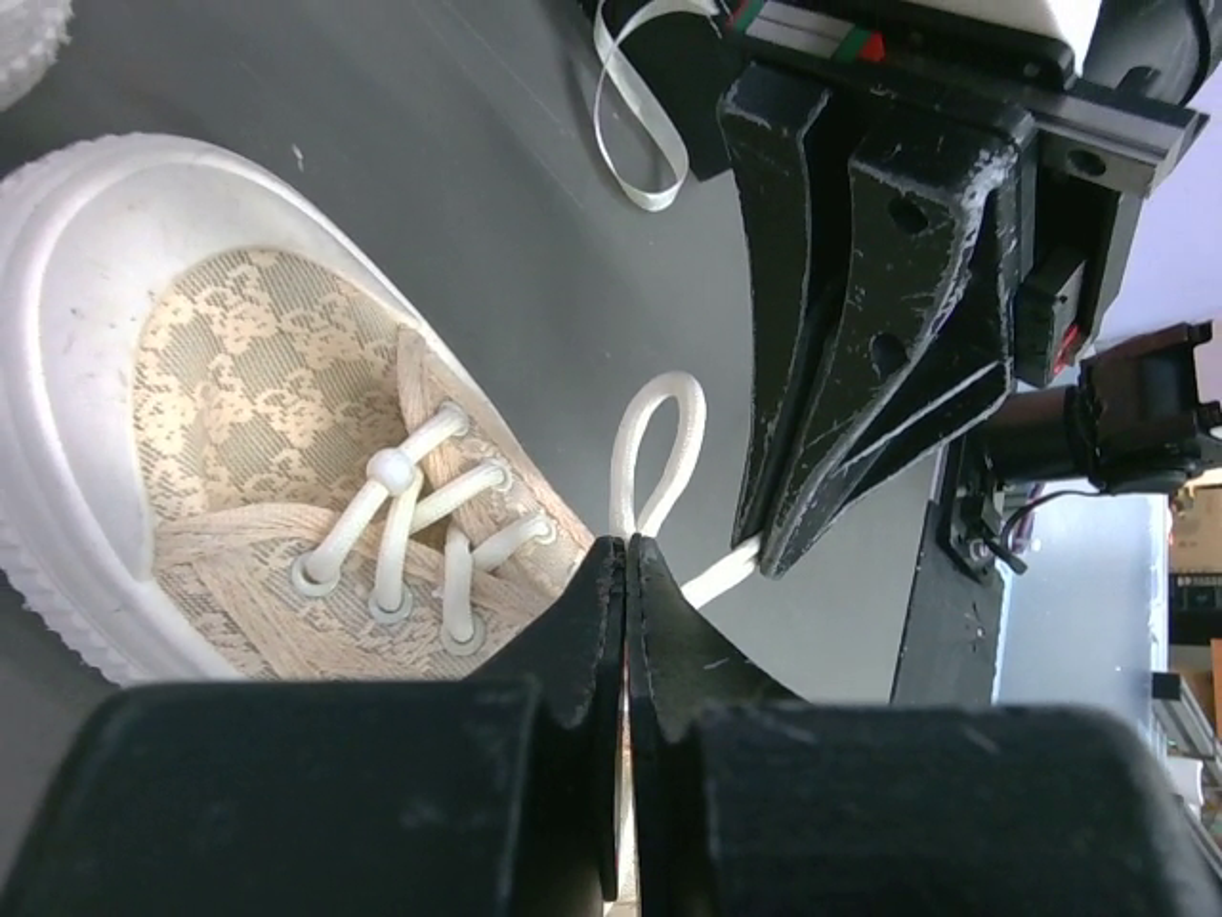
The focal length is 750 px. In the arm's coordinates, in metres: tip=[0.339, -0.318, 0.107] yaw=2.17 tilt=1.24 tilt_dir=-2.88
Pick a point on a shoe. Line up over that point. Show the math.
Shoe: pixel (260, 482)
Spot straight below the gripper: (538, 565)
Gap right in the picture ≈ -0.054 m
Gap up in the picture ≈ 0.016 m
Picture right, in the arm's axes = (cos(yaw), sin(yaw)) = (cos(2.17), sin(2.17)) = (-0.564, 0.826)
Picture up, in the arm's axes = (-sin(yaw), cos(yaw)) = (-0.826, -0.564)
Move = gap right × picture right + gap up × picture up = -0.054 × (-0.564, 0.826) + 0.016 × (-0.826, -0.564) = (0.017, -0.054) m
Target = tip + move = (0.339, -0.318) + (0.017, -0.054) = (0.356, -0.372) m
Length of the move = √(0.017² + (-0.054)²) = 0.057 m
Lined up already (within 0.02 m)? 0.057 ≥ 0.02, so no
